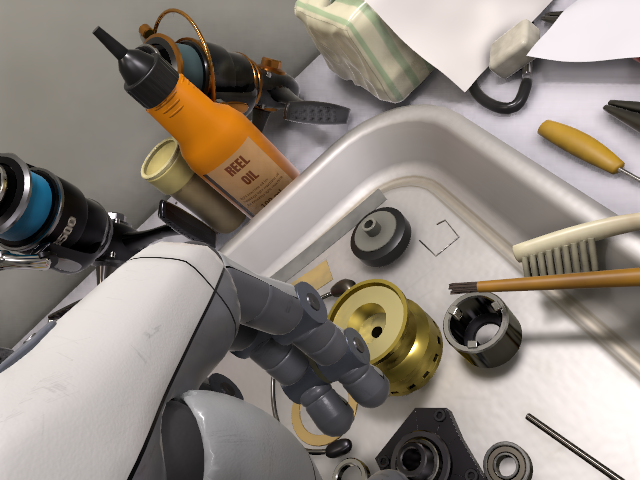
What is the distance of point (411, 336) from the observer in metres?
0.227

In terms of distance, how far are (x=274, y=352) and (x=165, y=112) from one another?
7.06 inches

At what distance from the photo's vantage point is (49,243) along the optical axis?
1.060 ft

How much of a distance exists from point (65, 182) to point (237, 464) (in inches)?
11.93

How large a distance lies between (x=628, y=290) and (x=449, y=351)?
75 millimetres

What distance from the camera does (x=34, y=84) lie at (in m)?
0.397

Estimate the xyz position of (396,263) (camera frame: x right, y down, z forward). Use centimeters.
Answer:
(4.0, 1.2, 28.2)

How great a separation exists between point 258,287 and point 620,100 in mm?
199

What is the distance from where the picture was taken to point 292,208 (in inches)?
12.97

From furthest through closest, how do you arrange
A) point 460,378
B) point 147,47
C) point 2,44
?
point 2,44, point 147,47, point 460,378

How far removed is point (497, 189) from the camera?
25.3cm

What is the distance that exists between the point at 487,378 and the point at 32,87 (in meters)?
0.370

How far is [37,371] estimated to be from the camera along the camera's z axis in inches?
3.38

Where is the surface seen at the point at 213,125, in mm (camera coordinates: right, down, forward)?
(-63, -68, 321)

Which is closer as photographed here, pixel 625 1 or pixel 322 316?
pixel 322 316

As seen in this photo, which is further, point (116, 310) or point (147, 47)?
point (147, 47)

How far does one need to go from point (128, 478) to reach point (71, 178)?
0.416 m

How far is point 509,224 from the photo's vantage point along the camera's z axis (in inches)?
9.90

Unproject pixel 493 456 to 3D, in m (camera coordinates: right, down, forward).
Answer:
(0.064, 0.080, 0.200)

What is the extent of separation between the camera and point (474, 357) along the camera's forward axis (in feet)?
0.708

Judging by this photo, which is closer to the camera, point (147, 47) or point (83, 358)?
point (83, 358)

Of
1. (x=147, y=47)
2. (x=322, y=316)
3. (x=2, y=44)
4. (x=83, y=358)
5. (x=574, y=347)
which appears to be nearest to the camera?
(x=83, y=358)

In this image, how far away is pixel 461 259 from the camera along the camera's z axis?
260mm
